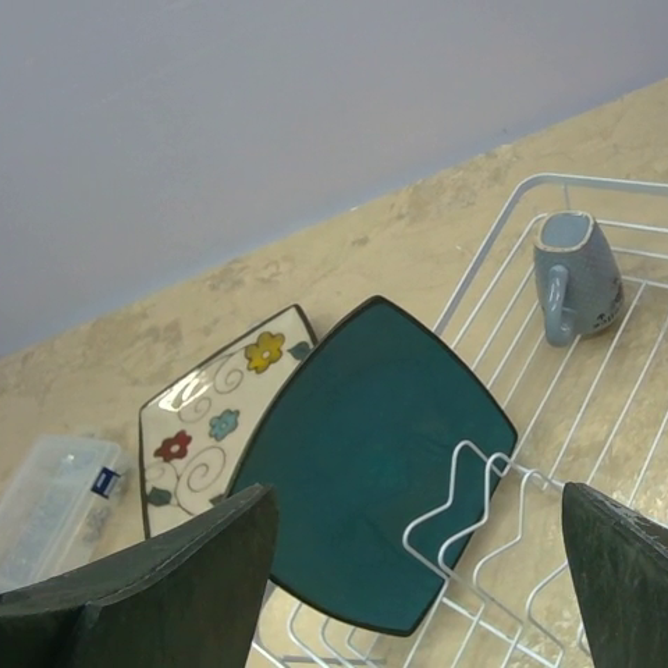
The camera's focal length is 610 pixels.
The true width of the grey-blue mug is 6 cm.
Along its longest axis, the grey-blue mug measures 10 cm.
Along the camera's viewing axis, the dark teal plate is 38 cm out.
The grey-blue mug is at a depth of 45 cm.
